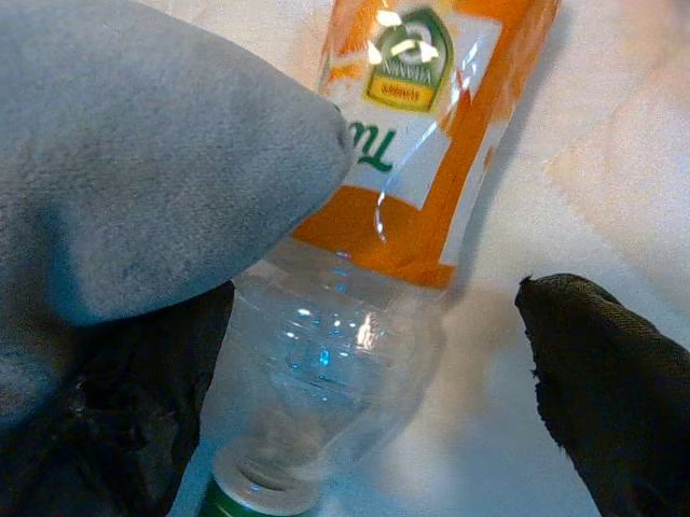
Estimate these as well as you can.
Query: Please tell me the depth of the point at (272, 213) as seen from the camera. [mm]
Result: 69
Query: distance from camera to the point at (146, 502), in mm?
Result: 62
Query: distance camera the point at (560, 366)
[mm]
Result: 84
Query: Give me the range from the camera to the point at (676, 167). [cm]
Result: 11.7
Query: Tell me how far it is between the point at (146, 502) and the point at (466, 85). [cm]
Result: 10.7
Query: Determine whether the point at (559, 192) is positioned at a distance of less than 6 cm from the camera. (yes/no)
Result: No.
